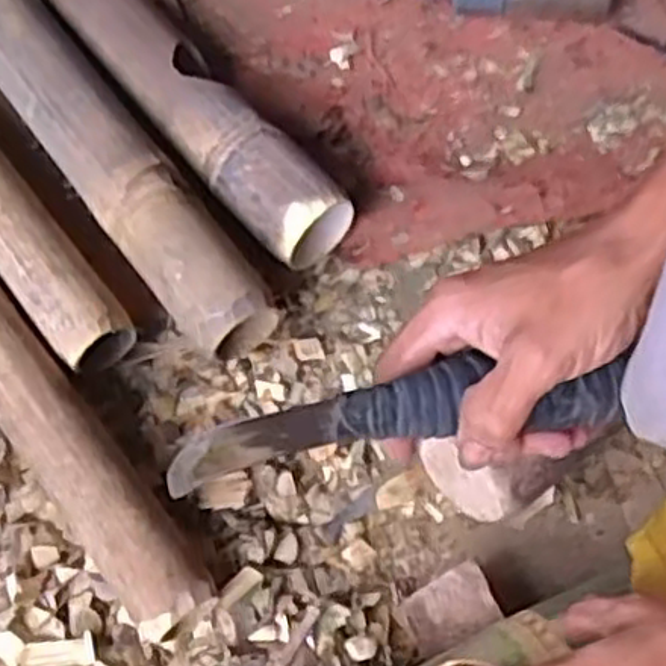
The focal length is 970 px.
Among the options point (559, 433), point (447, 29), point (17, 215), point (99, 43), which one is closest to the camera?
point (559, 433)

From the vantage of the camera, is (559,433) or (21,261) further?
(21,261)

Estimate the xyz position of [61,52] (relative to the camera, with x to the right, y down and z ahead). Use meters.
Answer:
(-0.170, -0.175, 0.598)

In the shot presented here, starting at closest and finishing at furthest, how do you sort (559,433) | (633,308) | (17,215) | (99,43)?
(633,308), (559,433), (17,215), (99,43)

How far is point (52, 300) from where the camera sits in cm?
52.6

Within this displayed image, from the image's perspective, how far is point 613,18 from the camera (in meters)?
0.694

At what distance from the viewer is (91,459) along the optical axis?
494mm

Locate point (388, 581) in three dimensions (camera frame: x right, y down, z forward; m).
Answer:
(0.030, 0.136, 0.529)

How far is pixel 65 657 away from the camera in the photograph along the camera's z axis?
1.582 ft

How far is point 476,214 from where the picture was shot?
2.003ft

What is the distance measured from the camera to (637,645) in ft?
1.180

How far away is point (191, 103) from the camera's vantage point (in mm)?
588

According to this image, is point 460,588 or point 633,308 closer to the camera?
point 633,308

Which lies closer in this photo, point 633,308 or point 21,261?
point 633,308

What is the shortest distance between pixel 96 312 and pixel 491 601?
256 millimetres

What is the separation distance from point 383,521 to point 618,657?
199 mm

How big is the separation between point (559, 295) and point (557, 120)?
33.8cm

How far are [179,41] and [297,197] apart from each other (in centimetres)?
13.8

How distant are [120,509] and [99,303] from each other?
0.115 metres

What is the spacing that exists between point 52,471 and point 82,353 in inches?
2.63

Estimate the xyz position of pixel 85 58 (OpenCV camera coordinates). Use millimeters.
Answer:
(-156, -173, 604)

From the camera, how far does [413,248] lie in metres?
0.609

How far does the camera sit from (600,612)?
393mm
